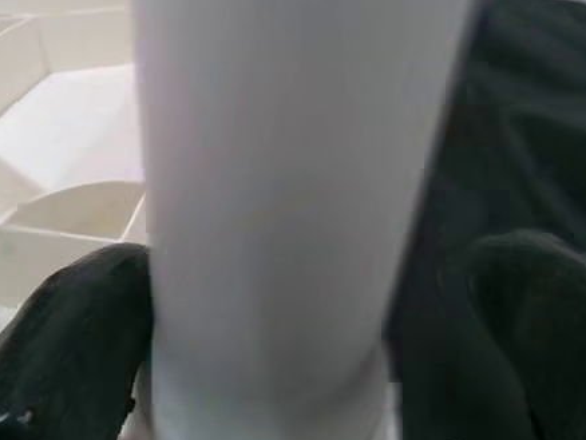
What's the camera depth reading for the spot at (531, 225)?
Options: 16.5 inches | 9.1 inches
9.1 inches
Roughly how far is the spot at (550, 305) from the spot at (566, 221) in the actual scene?
Options: 6.9 inches | 3.9 inches
6.9 inches
I need the actual distance from the spot at (62, 372) to the spot at (62, 100), not the on-screen one.
Options: 9.2 inches | 4.8 inches | 2.5 inches | 1.3 inches
9.2 inches
How far is the spot at (550, 305) from where the picture was taken?
Options: 3.1 inches | 6.1 inches
3.1 inches
what is distance of the spot at (62, 100) to the camera
Options: 10.4 inches | 5.7 inches
10.4 inches
closer one? the spot at (210, 281) / the spot at (566, 221)
Options: the spot at (210, 281) | the spot at (566, 221)
the spot at (210, 281)
